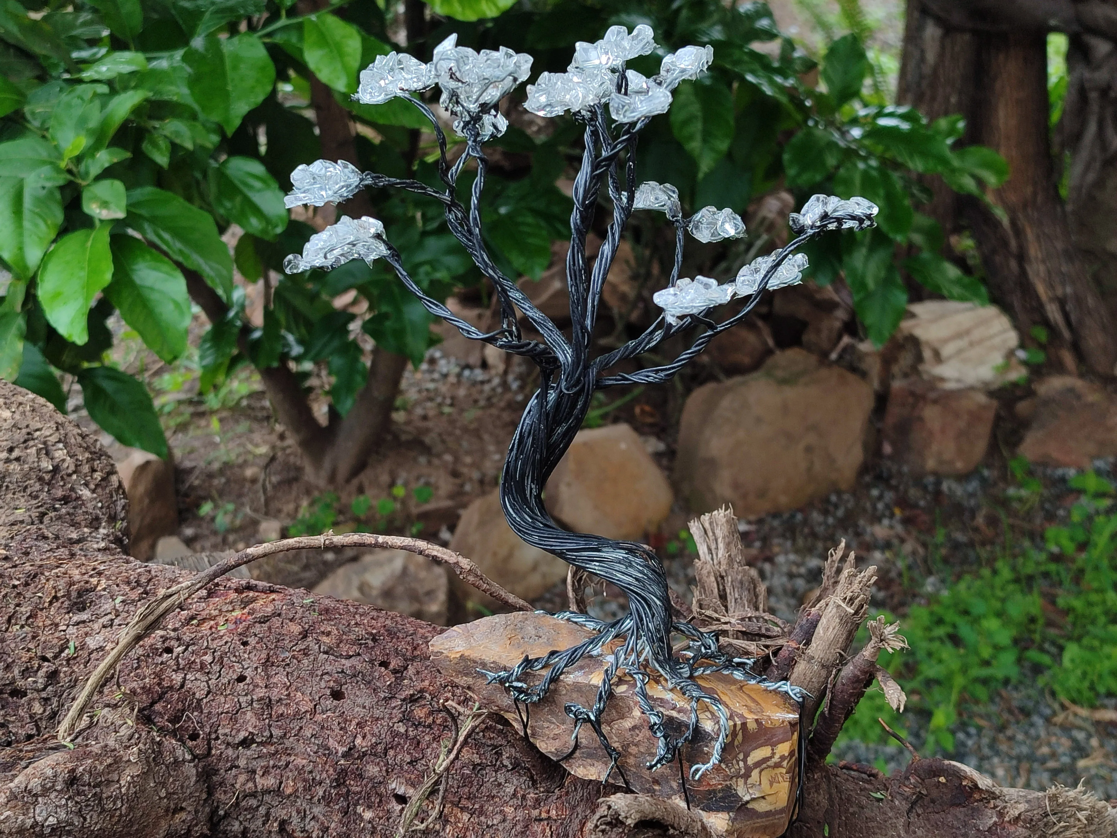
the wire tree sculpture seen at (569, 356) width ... 8.9 in
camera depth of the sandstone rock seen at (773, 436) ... 47.0 in
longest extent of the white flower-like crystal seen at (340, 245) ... 1.6 in
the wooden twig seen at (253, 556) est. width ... 0.2 in
